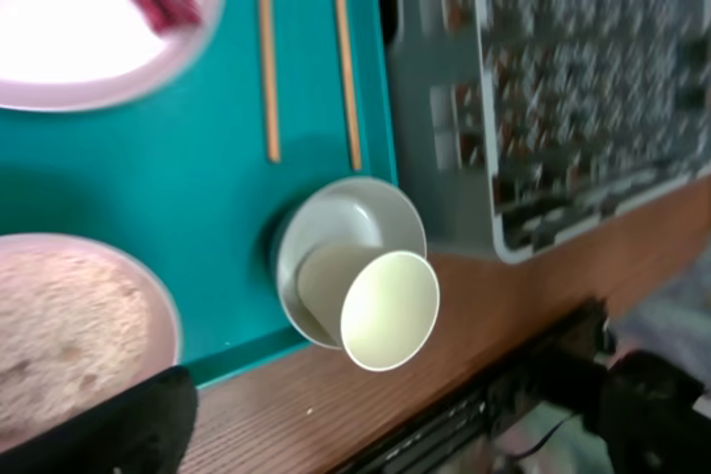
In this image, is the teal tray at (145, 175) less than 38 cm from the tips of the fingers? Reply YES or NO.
YES
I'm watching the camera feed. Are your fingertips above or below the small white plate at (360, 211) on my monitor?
below
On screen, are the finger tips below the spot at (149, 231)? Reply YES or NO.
YES
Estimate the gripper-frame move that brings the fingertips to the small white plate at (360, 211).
left by 3.1 cm, down by 5.6 cm, forward by 23.9 cm
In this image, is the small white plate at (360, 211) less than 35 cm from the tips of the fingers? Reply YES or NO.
YES
